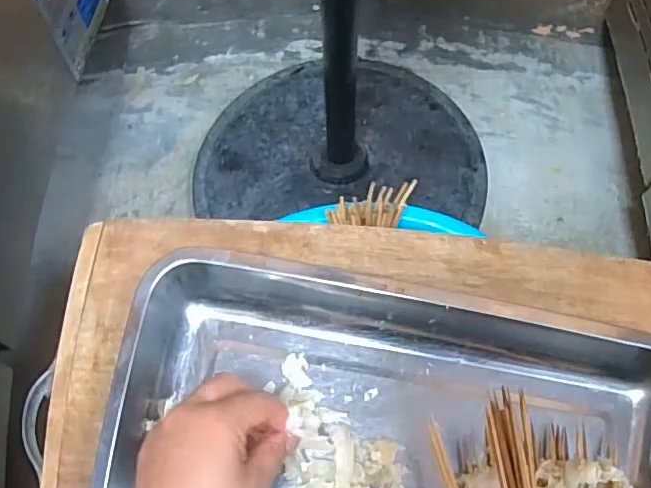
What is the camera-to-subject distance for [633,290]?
0.438 metres

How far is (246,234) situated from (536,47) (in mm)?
754

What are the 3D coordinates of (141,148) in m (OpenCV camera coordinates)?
(-0.289, -0.159, 0.936)

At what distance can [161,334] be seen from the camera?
399mm

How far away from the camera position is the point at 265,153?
0.864 meters

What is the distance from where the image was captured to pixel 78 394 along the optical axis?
413 mm

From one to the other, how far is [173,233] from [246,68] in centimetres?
58.9

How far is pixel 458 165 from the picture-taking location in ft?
2.818

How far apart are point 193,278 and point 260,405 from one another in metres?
0.125

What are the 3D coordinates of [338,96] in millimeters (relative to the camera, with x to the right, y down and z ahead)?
(10, -167, 687)

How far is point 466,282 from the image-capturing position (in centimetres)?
44.0

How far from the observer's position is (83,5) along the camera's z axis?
2.470ft

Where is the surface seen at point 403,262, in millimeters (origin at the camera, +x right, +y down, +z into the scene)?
(57, 14, 449)

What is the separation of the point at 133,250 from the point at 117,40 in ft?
2.218

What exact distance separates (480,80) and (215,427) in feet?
2.704

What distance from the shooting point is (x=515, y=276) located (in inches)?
17.49

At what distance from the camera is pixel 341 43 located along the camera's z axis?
61.0 centimetres
